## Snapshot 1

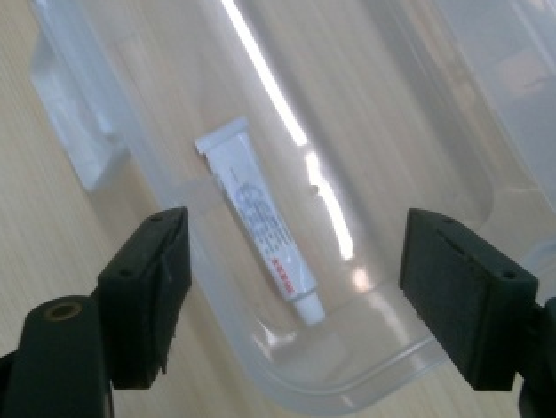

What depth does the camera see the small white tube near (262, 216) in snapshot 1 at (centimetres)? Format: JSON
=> {"value_cm": 22.6}
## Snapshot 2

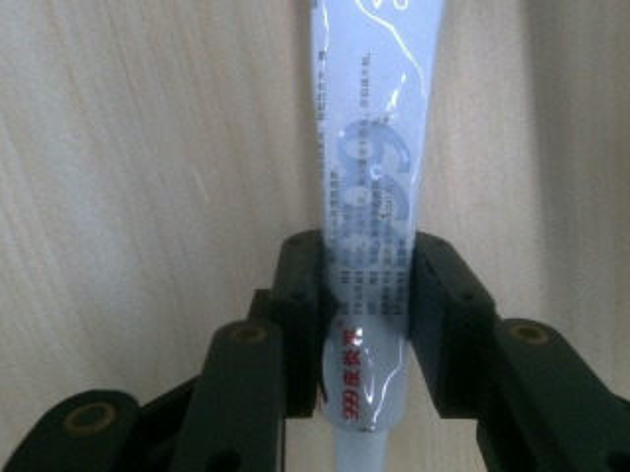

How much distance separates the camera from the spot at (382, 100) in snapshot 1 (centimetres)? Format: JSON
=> {"value_cm": 25.4}
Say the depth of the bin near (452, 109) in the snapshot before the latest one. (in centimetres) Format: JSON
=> {"value_cm": 26.0}
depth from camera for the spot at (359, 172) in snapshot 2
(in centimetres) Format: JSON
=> {"value_cm": 7.6}
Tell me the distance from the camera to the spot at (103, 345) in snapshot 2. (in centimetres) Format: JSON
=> {"value_cm": 12.3}
